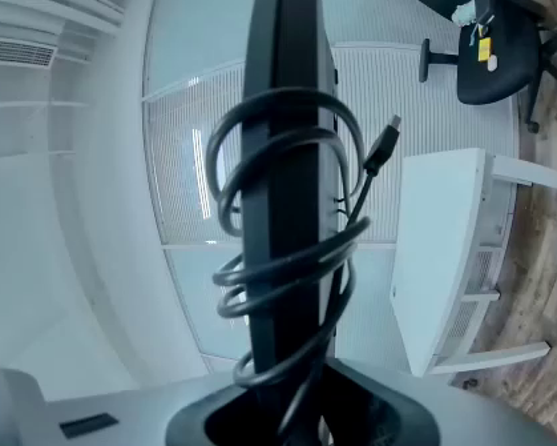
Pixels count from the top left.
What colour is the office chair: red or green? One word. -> Black
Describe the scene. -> A black cable is wound around a dark upright post in the middle of the view, with its plug sticking out to one side. Behind it are a white table, a black office chair with a few small items on it, and pale partition panels with a ribbed look. The room is bright, with white walls and a wood-look floor, and the picture appears turned on its side.
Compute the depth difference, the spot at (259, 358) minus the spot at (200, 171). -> -111.9 centimetres.
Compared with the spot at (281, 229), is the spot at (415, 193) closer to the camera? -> No.
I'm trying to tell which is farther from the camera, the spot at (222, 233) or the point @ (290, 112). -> The spot at (222, 233).
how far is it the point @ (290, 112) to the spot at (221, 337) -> 176.9 centimetres.
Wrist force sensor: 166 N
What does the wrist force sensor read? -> 166 N
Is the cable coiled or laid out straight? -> Coiled around the post
